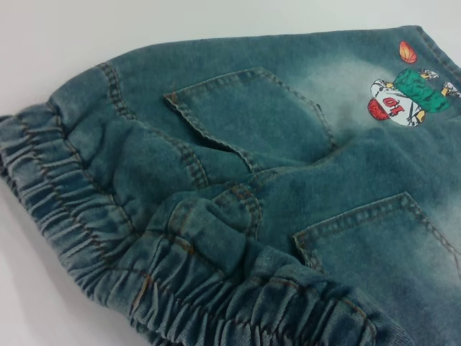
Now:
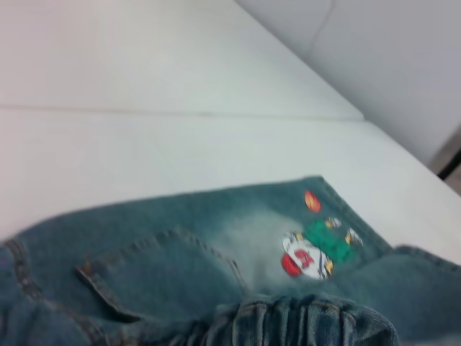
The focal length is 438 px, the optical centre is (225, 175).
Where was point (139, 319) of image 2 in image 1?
[222, 146]
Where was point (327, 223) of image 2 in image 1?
[422, 74]
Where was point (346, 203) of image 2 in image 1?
[447, 55]
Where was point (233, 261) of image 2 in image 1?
[317, 104]
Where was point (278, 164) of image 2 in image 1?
[371, 13]
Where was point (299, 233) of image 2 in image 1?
[389, 83]
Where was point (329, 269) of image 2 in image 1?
[420, 119]
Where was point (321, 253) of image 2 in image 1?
[412, 103]
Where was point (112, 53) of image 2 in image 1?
out of view
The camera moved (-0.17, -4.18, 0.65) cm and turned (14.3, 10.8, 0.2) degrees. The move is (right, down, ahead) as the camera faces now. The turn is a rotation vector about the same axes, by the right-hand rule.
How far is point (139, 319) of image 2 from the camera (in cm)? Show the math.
Match in image 1: (222, 146)
Lens distortion: small
Corrected for the turn = (222, 146) rotated by (-14.3, -10.8, -0.2) degrees = (137, 257)
Shift in y = 257 − 319 = -62 px
Pixels from centre = 257 − 175 = 82 px
Depth = (focal length × move down − pixels from centre × move ahead) / shift = (438 × (-4.18) − 82 × 0.65) / (-62) = (-1830.84 − 53.3) / (-62) = -1884.14 / (-62) = 30.4 cm
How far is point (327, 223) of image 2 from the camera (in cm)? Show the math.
Match in image 1: (422, 74)
Lens distortion: small
Corrected for the turn = (422, 74) rotated by (-14.3, -10.8, -0.2) degrees = (326, 188)
Shift in y = 188 − 223 = -35 px
Pixels from centre = 188 − 175 = 13 px
Depth = (focal length × move down − pixels from centre × move ahead) / shift = (438 × (-4.18) − 13 × 0.65) / (-35) = (-1830.84 − 8.45) / (-35) = -1839.29 / (-35) = 52.6 cm
